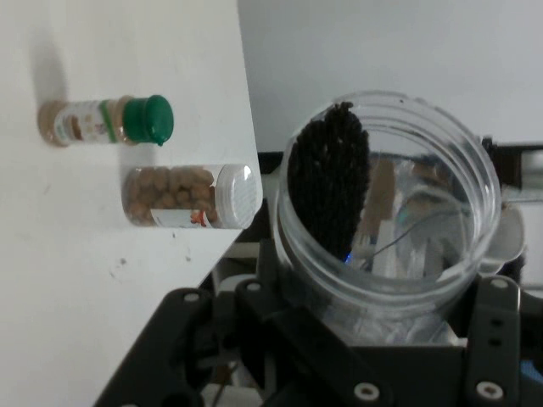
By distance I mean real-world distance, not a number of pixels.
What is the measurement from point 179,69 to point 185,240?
206mm

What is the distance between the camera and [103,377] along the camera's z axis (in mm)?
478

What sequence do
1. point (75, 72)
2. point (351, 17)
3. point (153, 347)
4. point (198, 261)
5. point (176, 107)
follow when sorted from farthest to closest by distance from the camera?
point (351, 17)
point (198, 261)
point (176, 107)
point (75, 72)
point (153, 347)

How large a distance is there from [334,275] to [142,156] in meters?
0.43

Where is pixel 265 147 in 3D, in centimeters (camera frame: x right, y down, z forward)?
(-1.5, -12.9, 119.7)

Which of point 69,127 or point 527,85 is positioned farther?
point 527,85

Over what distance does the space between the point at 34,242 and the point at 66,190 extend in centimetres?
5.4

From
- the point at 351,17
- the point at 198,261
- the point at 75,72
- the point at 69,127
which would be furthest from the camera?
the point at 351,17

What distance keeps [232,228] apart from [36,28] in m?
0.23

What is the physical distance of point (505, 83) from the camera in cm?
99.7

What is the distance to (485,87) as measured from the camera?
3.311 feet

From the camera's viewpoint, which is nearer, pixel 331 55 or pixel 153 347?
pixel 153 347

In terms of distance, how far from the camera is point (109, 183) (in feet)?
1.60

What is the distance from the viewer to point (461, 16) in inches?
37.05

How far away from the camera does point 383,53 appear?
100.4cm

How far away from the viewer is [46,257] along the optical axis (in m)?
0.41

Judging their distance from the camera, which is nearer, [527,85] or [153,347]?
[153,347]

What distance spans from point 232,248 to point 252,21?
0.58m

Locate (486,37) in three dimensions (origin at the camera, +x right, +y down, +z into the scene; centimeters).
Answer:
(39.4, -30.5, 95.4)

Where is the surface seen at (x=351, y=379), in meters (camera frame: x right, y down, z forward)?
(0.015, 0.033, 0.097)

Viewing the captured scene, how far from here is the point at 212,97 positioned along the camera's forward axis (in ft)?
2.28

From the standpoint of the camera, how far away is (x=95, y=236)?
0.47m

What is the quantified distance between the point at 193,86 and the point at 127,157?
172 mm
